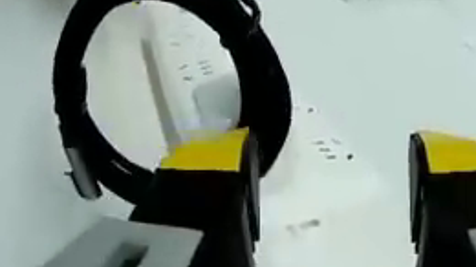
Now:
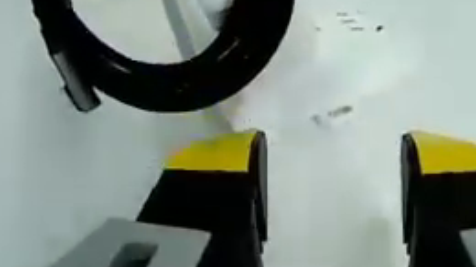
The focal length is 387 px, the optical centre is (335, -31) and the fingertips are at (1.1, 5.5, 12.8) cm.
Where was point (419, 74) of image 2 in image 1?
[384, 198]
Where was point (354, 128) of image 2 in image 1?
[323, 238]
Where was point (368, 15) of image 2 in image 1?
[342, 145]
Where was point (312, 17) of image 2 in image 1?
[293, 145]
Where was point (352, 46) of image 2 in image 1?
[325, 171]
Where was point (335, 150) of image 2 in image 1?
[307, 254]
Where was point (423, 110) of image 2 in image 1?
[389, 226]
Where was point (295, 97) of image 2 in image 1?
[273, 210]
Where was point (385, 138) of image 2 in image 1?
[350, 250]
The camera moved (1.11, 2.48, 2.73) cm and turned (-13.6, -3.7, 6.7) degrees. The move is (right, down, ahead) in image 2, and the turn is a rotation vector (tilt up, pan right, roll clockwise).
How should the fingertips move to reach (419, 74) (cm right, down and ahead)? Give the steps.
In image 1: (384, 198)
Lens distortion: too large to triangulate
Estimated depth ~ 19.7 cm
Right of the camera ~ 4.5 cm
Down from the camera ~ 5.6 cm
Offset = (right, down, depth) - fingertips = (4.5, 5.6, 19.7) - (1.1, 5.5, 12.8) = (3.4, 0.1, 6.9) cm
Between the fingers? no
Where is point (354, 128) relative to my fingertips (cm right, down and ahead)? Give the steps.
In image 1: (323, 238)
Lens distortion: too large to triangulate
Estimated depth ~ 16.2 cm
Right of the camera ~ 0.8 cm
Down from the camera ~ 7.1 cm
Offset = (right, down, depth) - fingertips = (0.8, 7.1, 16.2) - (1.1, 5.5, 12.8) = (-0.3, 1.6, 3.4) cm
Between the fingers? no
